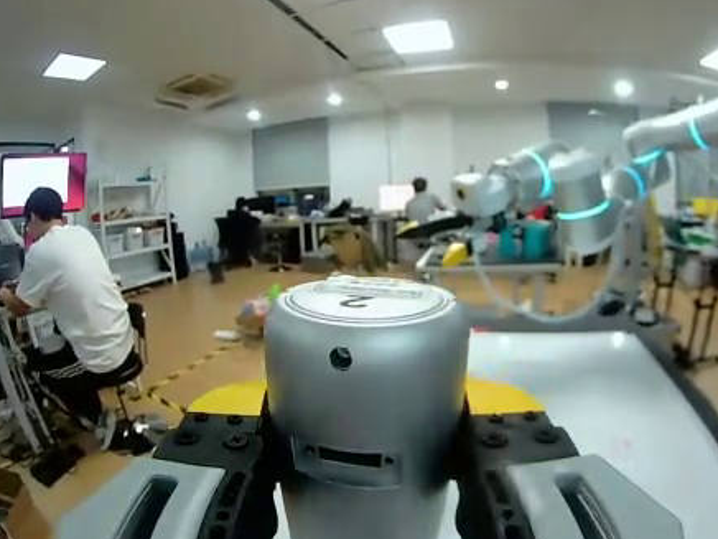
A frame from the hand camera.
the spot at pixel (x=129, y=88) distance from the probe @ (x=364, y=386) (feet) ... 15.2
depth reading for the probe @ (x=364, y=386) (feet) ... 0.2
the spot at pixel (x=282, y=56) range from camera (feet) ... 10.1
depth order the spot at pixel (x=129, y=88) vs the spot at pixel (x=470, y=15) - farther ... spot at pixel (x=129, y=88)
distance between the spot at pixel (x=376, y=122) and the spot at pixel (x=463, y=358) (feet) ... 17.2
